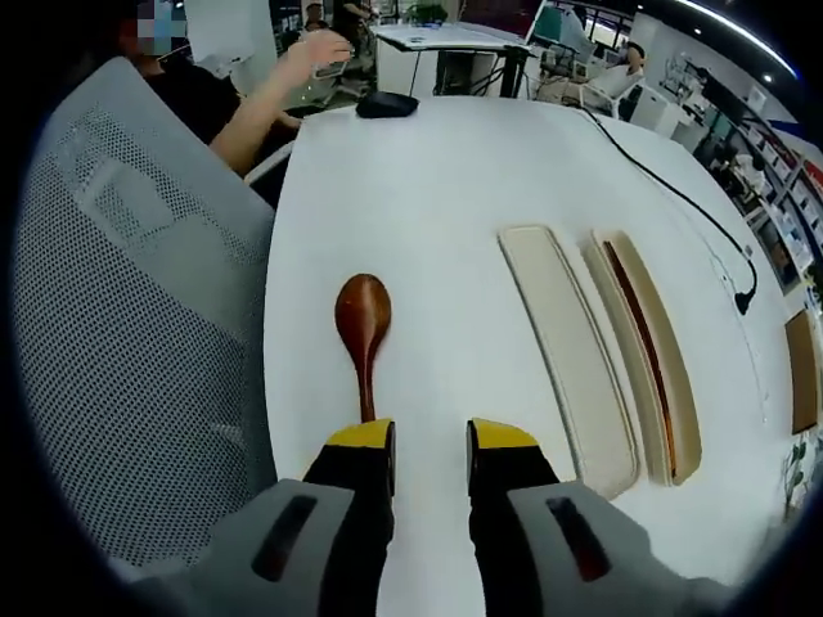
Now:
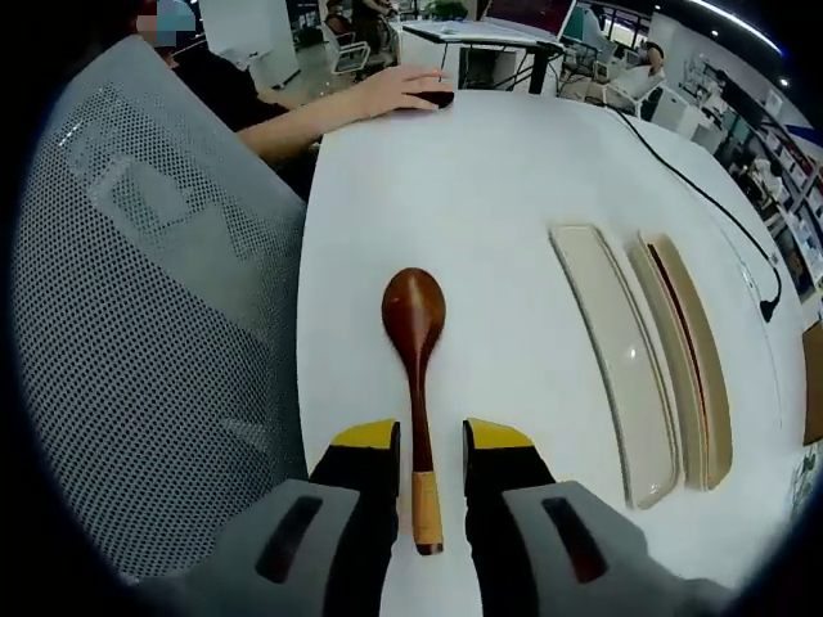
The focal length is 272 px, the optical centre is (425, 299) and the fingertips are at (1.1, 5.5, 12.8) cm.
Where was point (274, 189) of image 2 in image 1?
[245, 198]
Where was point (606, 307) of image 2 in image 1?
[554, 305]
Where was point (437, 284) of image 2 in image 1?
[385, 288]
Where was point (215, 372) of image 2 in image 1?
[197, 371]
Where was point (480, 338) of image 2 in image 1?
[425, 339]
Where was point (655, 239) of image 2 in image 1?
[611, 237]
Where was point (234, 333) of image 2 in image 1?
[214, 336]
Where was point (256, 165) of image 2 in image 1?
[229, 176]
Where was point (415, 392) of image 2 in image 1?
[363, 391]
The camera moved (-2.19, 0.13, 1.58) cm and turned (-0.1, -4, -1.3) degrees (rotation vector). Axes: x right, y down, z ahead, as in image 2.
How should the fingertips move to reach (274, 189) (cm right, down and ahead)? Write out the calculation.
In image 1: (245, 198)
Lens distortion: too large to triangulate
Depth by eye ≈ 22.3 cm
Right of the camera ≈ -14.9 cm
Down from the camera ≈ -10.9 cm
Offset = (right, down, depth) - fingertips = (-14.9, -10.9, 22.3) - (1.1, 5.5, 12.8) = (-16.0, -16.4, 9.5) cm
Between the fingers? no
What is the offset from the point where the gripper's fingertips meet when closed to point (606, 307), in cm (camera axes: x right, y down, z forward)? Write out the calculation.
In image 1: (554, 305)
Lens distortion: too large to triangulate
Depth by eye ≈ 17.2 cm
Right of the camera ≈ 13.6 cm
Down from the camera ≈ 0.6 cm
Offset = (right, down, depth) - fingertips = (13.6, 0.6, 17.2) - (1.1, 5.5, 12.8) = (12.5, -4.9, 4.4) cm
Between the fingers? no
